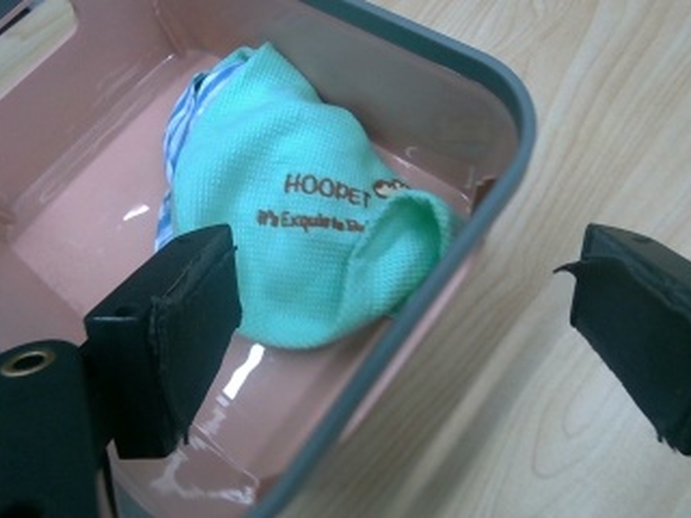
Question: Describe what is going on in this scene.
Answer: A pink plastic bin with a gray rim sits on a light wood-grain surface, with a teal fabric item printed with words lying inside it. Some blue and white striped fabric shows at the item's edge. Two black gripper fingers reach into view, one over the inside of the bin and the other outside it.

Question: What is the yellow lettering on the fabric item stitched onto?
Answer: The lettering is brown, not yellow, and it is on teal fabric.

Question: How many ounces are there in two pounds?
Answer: There are 32 ounces in two pounds.

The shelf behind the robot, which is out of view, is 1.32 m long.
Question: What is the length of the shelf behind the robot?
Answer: 1.32 m

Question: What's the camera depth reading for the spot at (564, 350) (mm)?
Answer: Estimated at 210 millimeters.

